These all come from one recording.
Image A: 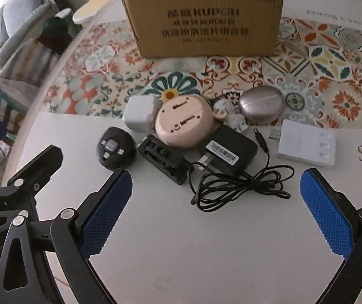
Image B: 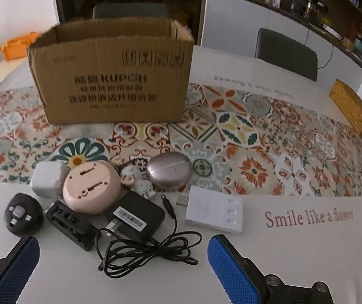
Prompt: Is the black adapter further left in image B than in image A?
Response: yes

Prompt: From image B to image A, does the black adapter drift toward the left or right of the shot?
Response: right

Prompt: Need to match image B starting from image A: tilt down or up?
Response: up

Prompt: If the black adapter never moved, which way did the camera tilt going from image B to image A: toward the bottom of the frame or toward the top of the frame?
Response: toward the bottom of the frame

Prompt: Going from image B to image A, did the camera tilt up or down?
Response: down

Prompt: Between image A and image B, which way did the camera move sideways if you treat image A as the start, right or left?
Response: right

